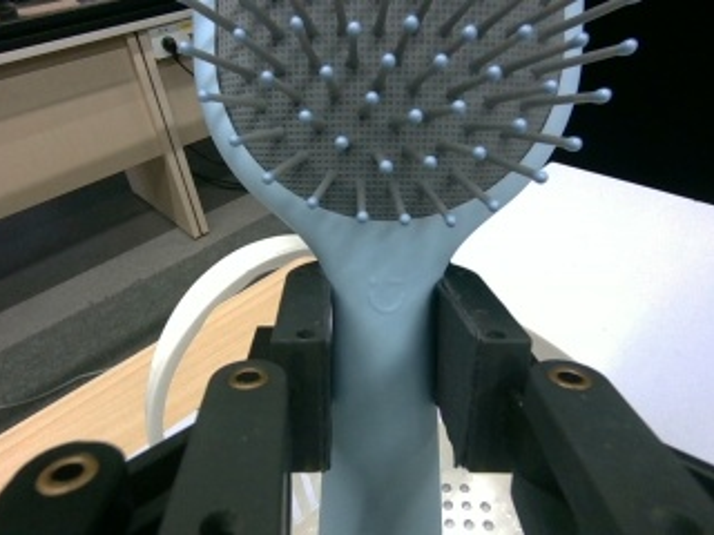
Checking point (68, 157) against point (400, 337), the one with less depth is point (400, 337).
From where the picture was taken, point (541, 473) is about 7 cm away.
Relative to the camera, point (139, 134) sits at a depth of 142 cm.
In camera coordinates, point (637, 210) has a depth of 41 cm.
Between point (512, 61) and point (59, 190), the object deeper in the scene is point (59, 190).
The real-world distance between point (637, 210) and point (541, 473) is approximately 41 cm.
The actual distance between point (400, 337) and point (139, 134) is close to 154 cm.
